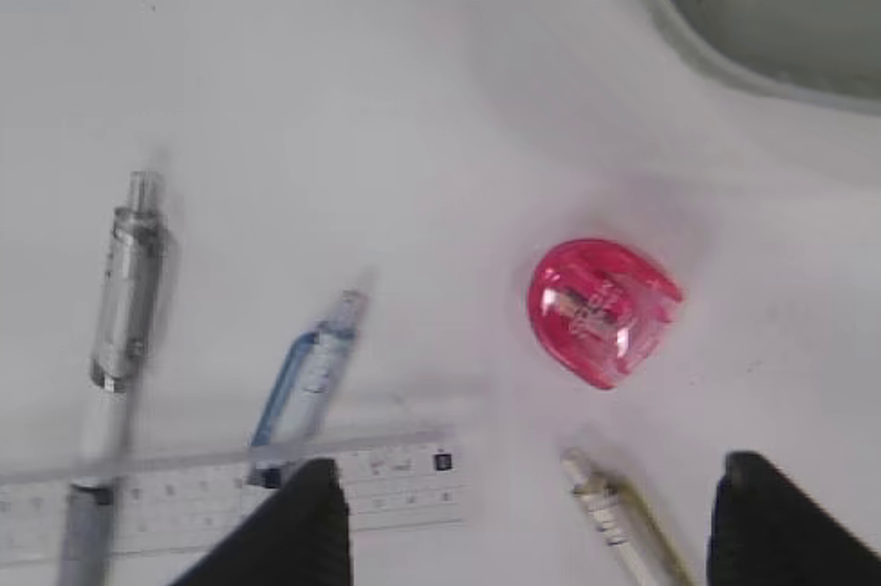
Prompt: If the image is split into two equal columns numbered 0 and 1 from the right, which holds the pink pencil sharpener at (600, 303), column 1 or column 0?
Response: column 0

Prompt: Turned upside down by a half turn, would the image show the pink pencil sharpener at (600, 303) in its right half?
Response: no

